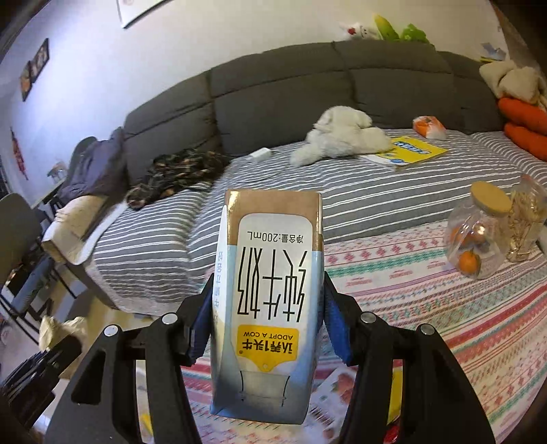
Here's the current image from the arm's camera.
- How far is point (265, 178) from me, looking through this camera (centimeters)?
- 54.4cm
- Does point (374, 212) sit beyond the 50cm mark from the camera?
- no
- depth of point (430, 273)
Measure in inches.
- 10.0in
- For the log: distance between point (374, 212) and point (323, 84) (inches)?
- 23.9in
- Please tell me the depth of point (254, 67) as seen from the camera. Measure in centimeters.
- 69.5cm
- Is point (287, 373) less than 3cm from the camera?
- no
